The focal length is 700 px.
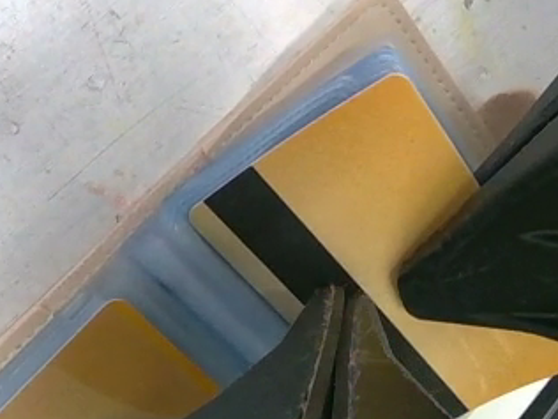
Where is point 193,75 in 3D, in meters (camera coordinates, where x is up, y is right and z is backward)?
(0.027, -0.017, -0.146)

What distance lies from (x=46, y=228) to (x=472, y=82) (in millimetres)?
107

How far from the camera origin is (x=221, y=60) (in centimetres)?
14.8

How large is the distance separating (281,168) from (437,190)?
0.102 ft

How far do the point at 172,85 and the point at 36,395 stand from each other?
6.5 cm

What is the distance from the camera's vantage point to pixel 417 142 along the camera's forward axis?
13.1 cm

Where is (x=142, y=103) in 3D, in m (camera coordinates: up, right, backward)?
(0.021, -0.027, -0.143)

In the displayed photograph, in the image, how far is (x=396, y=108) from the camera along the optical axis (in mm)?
128

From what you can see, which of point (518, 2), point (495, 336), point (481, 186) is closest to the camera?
point (481, 186)

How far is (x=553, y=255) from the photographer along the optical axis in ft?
0.397

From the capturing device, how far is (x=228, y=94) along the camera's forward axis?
15.0 cm

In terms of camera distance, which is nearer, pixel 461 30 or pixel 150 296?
pixel 150 296

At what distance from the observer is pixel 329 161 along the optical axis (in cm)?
13.7

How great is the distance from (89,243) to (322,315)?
4.9cm

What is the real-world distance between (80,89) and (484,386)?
110mm

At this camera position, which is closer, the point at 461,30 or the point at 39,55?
the point at 39,55

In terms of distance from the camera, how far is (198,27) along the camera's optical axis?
0.146 meters

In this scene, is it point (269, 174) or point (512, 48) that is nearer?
point (269, 174)

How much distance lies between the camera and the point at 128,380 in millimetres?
139

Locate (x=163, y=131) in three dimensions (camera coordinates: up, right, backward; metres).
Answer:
(0.016, -0.023, -0.145)

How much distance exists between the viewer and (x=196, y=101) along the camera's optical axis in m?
0.147

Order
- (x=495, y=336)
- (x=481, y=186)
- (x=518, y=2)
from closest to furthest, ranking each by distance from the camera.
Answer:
(x=481, y=186) → (x=495, y=336) → (x=518, y=2)
